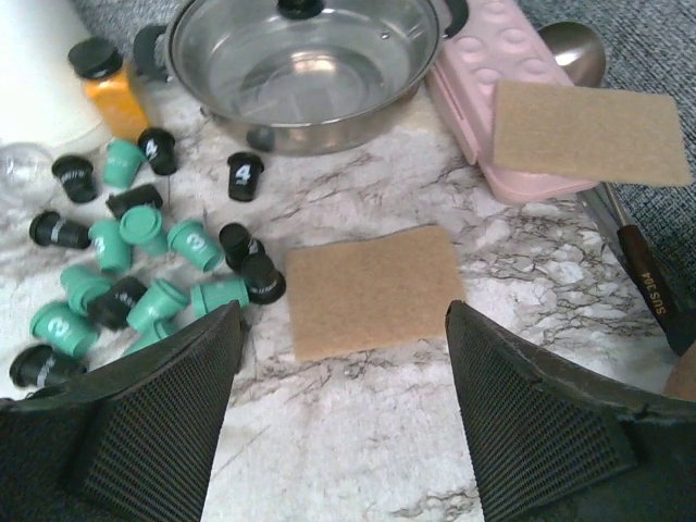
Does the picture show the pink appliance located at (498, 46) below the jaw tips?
no

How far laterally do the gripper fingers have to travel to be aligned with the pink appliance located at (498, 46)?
right: 15.4cm

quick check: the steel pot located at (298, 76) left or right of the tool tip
left

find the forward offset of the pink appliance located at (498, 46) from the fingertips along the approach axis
36.0cm

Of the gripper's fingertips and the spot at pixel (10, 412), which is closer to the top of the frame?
the gripper's fingertips

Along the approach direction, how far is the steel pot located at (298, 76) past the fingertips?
41.9cm

